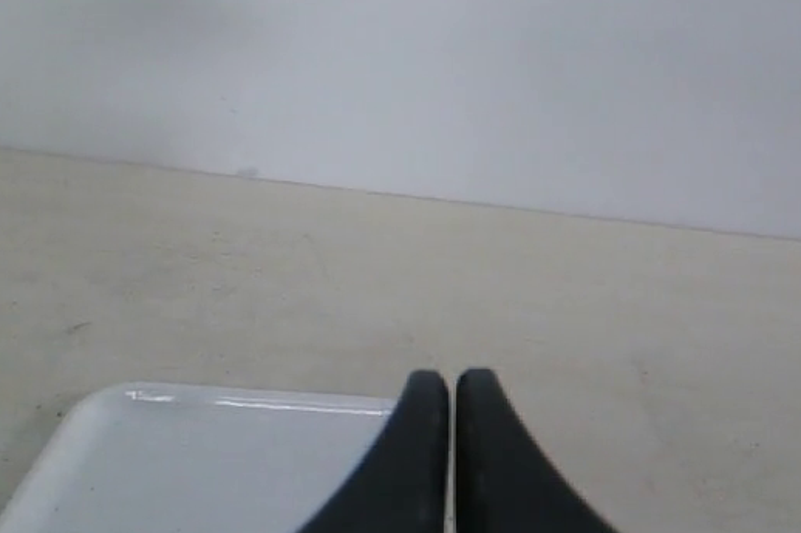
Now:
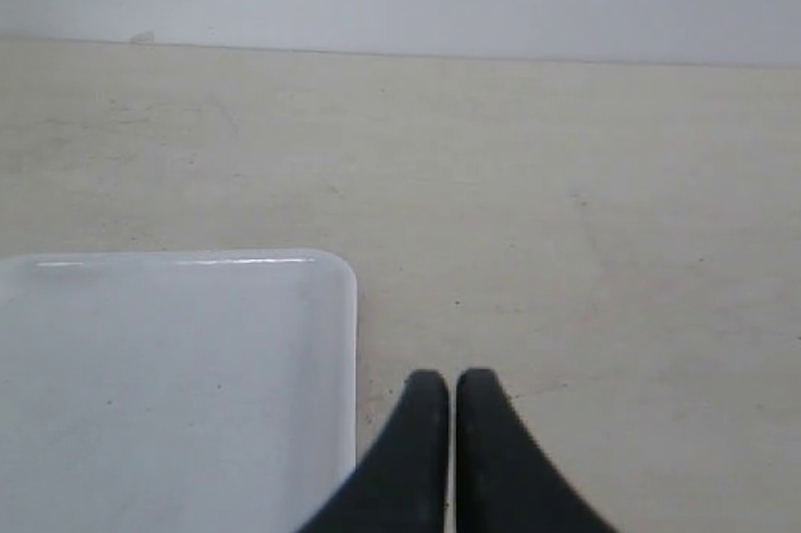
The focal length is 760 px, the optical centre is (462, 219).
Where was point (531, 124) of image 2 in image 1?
[596, 284]
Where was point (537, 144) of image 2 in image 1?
[601, 305]
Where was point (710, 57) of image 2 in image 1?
[773, 228]
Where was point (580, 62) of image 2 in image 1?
[646, 222]
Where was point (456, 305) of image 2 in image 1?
hidden
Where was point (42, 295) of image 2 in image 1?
[143, 425]
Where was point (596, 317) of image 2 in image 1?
[653, 497]
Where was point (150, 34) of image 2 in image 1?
[253, 169]
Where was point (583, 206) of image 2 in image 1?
[644, 375]
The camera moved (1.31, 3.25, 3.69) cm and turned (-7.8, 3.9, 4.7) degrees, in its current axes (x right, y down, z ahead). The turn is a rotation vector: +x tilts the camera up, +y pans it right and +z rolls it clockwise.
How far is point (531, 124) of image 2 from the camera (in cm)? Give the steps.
Same point in image 1: (596, 284)
Lens distortion: small
Corrected for the turn = (596, 284) rotated by (7.8, -3.9, -4.7) degrees = (544, 171)
Shift in y = 171 − 124 = 47 px
Pixels from centre = 171 − 219 = -48 px
Depth = (focal length × move down − pixels from centre × move ahead) ÷ shift = (760 × 3.25 − (-48) × 3.69) ÷ 47 = (2470 − (-177.12)) ÷ 47 = 2647.12 ÷ 47 = 56.3 cm
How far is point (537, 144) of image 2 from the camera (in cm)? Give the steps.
Same point in image 1: (601, 305)
Lens distortion: small
Corrected for the turn = (601, 305) rotated by (7.8, -3.9, -4.7) degrees = (550, 192)
Shift in y = 192 − 144 = 48 px
Pixels from centre = 192 − 219 = -27 px
Depth = (focal length × move down − pixels from centre × move ahead) ÷ shift = (760 × 3.25 − (-27) × 3.69) ÷ 48 = (2470 − (-99.63)) ÷ 48 = 2569.63 ÷ 48 = 53.5 cm
